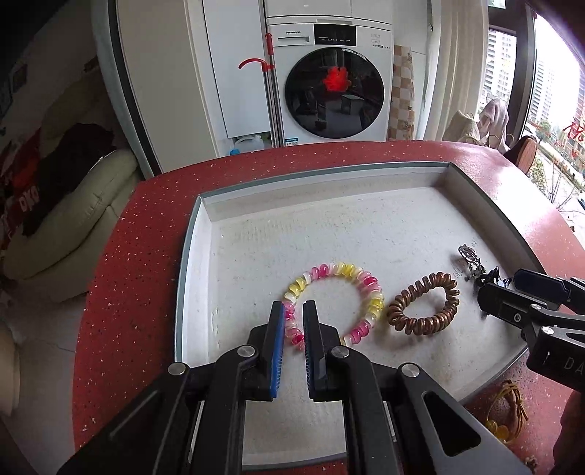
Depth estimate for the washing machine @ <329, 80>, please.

That's 82.3 centimetres.

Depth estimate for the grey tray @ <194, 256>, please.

That's 16.1 centimetres.

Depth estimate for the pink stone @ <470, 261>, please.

That's 15.0 centimetres.

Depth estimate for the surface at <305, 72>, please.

That's 78.4 centimetres.

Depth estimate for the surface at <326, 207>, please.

That's 21.6 centimetres.

